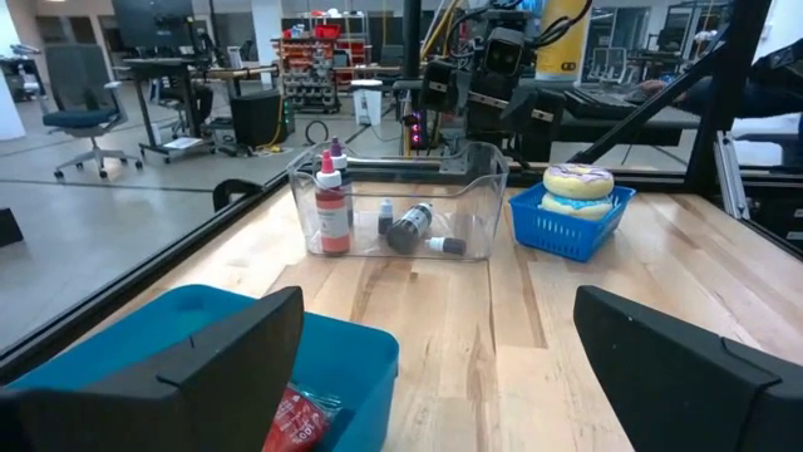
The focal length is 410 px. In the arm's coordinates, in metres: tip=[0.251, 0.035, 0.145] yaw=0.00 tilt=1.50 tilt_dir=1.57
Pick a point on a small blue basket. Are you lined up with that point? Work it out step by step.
Small blue basket: pixel (561, 234)
Spot straight below the gripper: below the image
Gap right in the image ~ 0.166 m
Gap up in the image ~ 0.337 m
Image right, in the arm's axes = (cos(yaw), sin(yaw)) = (cos(0.00), sin(0.00)) = (1.000, 0.000)
Image up, in the arm's axes = (-sin(yaw), cos(yaw)) = (0.000, 1.000)
Move = gap right * image right + gap up * image up = 0.166 * (1.000, 0.000) + 0.337 * (0.000, 1.000) = (0.166, 0.337) m
Goal = tip + move = (0.251, 0.035) + (0.166, 0.337) = (0.417, 0.372) m
Distance to move = sqrt(0.166**2 + 0.337**2) = 0.376 m
Lined up (within 0.02 m)? 0.376 >= 0.02, so no
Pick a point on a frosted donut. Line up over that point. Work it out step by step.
Frosted donut: pixel (575, 181)
Spot straight below the gripper: below the image
Gap right in the image ~ 0.186 m
Gap up in the image ~ 0.368 m
Image right, in the arm's axes = (cos(yaw), sin(yaw)) = (cos(0.00), sin(0.00)) = (1.000, 0.000)
Image up, in the arm's axes = (-sin(yaw), cos(yaw)) = (0.000, 1.000)
Move = gap right * image right + gap up * image up = 0.186 * (1.000, 0.000) + 0.368 * (0.000, 1.000) = (0.186, 0.368) m
Goal = tip + move = (0.251, 0.035) + (0.186, 0.368) = (0.437, 0.403) m
Distance to move = sqrt(0.186**2 + 0.368**2) = 0.412 m
Lined up before the move (within 0.02 m)? 0.412 >= 0.02, so no
